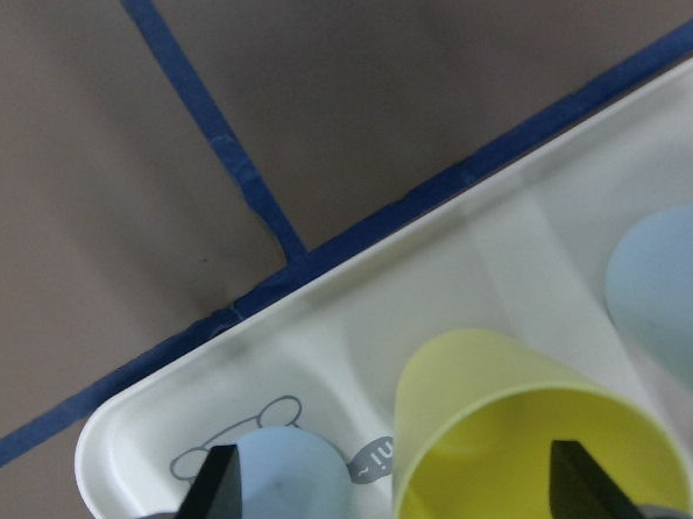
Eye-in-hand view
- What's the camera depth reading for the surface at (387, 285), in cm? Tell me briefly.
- Roughly 20.6 cm.
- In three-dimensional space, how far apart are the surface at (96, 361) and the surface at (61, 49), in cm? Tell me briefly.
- It's about 11.6 cm.
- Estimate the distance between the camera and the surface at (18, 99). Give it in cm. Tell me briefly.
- Estimated at 19.5 cm.
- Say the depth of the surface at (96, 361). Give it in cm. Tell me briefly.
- It's roughly 21.0 cm from the lens.
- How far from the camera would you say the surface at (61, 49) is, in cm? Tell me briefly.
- Roughly 19.2 cm.
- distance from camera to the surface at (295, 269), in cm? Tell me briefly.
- Estimated at 20.7 cm.
